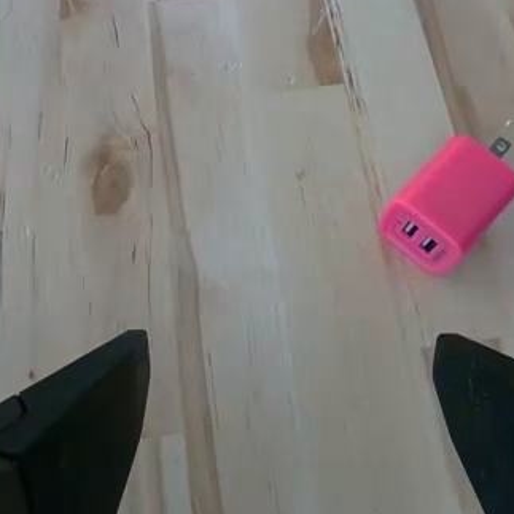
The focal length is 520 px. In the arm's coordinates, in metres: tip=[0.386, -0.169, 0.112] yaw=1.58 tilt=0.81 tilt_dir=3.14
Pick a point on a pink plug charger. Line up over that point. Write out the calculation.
Pink plug charger: pixel (462, 188)
Spot straight below the gripper: (269, 436)
Error right in the image: about 0.069 m
Error up in the image: about 0.079 m
Image right, in the arm's axes = (cos(yaw), sin(yaw)) = (cos(1.58), sin(1.58)) = (-0.009, 1.000)
Image up, in the arm's axes = (-sin(yaw), cos(yaw)) = (-1.000, -0.009)
Move = error right * image right + error up * image up = 0.069 * (-0.009, 1.000) + 0.079 * (-1.000, -0.009) = (-0.080, 0.068) m
Goal = tip + move = (0.386, -0.169) + (-0.080, 0.068) = (0.306, -0.101) m
Length of the move = sqrt((-0.080)^2 + 0.068^2) = 0.105 m
Lined up before moving (within 0.02 m)? 0.105 >= 0.02, so no
